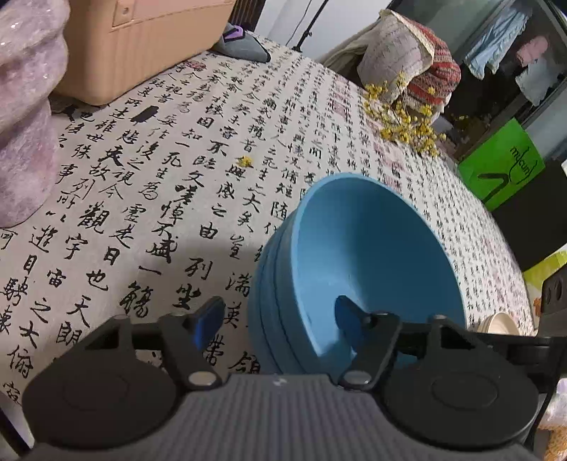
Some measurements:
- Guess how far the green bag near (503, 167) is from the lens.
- About 56.6 cm from the camera.
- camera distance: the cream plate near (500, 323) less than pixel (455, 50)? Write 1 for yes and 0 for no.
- 1
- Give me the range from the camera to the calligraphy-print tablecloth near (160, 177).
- It's about 23.1 cm away.
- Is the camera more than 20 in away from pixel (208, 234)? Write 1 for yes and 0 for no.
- 0
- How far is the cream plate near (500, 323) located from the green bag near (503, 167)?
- 51.1 cm
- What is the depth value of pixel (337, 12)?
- Around 122.2 cm.
